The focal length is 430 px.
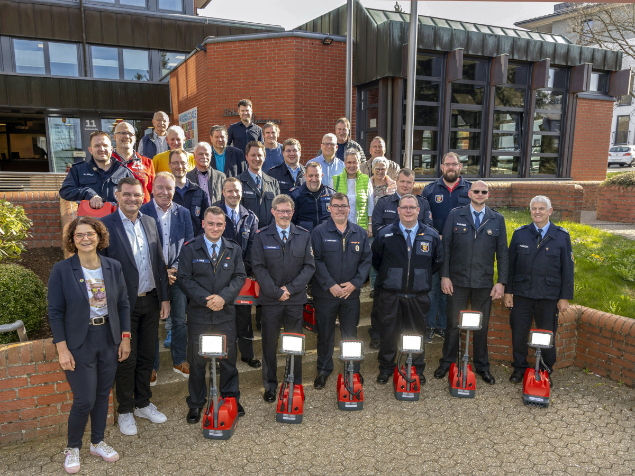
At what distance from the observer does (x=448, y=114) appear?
37.7 ft

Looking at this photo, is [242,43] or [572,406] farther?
[242,43]

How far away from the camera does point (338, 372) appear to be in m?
5.38

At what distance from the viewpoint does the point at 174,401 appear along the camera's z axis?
4645 millimetres

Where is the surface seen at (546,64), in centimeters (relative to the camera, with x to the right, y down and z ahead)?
(643, -487, 1219)

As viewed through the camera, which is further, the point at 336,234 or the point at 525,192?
the point at 525,192

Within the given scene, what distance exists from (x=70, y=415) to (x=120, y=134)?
302 cm

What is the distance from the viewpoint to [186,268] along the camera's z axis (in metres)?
4.23

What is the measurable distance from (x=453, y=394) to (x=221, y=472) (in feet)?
8.55

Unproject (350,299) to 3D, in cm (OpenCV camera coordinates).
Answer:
(37, 69, 490)

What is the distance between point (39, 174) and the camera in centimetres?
1522

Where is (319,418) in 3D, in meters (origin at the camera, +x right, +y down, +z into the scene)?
(0.02, 1.84, 4.41)

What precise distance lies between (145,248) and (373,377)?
303 centimetres

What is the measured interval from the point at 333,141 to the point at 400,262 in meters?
2.14

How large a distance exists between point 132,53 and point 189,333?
18.3m

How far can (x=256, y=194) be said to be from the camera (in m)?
5.55

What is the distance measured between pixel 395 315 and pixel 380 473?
5.95 ft

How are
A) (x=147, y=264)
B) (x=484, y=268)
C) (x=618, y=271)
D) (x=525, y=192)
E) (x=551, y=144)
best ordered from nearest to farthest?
(x=147, y=264) → (x=484, y=268) → (x=618, y=271) → (x=525, y=192) → (x=551, y=144)

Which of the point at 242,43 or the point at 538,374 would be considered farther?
the point at 242,43

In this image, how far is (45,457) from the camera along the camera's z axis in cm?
373

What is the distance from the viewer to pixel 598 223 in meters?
10.4

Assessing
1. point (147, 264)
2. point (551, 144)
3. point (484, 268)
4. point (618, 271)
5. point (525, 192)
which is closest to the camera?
point (147, 264)

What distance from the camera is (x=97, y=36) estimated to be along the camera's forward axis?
18.0m
